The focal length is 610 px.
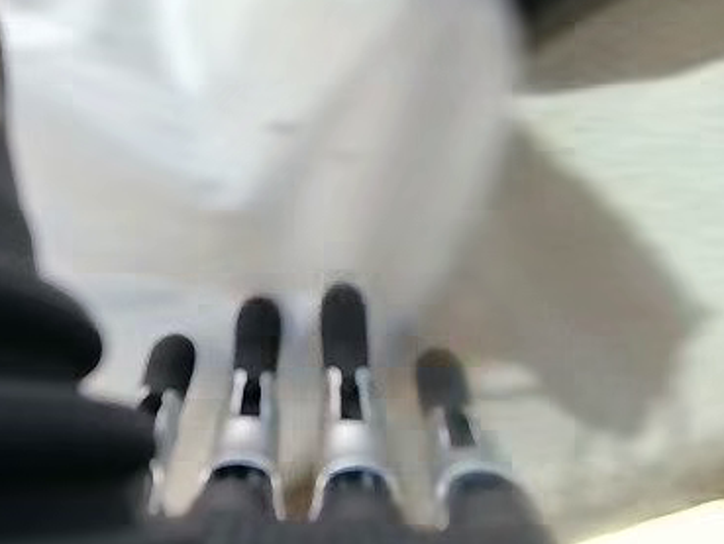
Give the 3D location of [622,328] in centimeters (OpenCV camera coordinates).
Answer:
(14.0, 3.0, 36.3)

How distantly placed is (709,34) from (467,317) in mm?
198

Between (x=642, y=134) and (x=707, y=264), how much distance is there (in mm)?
79

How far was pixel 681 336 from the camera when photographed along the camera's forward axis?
1.216ft

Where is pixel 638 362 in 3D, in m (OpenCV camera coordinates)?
(0.148, 0.049, 0.366)

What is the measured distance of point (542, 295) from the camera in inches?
13.95

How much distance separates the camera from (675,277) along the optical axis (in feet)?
1.20

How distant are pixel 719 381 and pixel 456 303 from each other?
0.15 meters

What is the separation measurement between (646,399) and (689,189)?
116 mm

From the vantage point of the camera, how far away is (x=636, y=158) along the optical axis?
360 millimetres

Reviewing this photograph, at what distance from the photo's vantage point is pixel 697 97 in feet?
1.19

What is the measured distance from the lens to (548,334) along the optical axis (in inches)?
13.99

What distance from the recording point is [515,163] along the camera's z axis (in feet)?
1.15

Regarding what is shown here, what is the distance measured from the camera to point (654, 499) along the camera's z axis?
39.5 cm

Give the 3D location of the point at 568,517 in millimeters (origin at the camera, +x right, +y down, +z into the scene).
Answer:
(115, 139, 378)

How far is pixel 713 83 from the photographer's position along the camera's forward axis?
1.195 feet
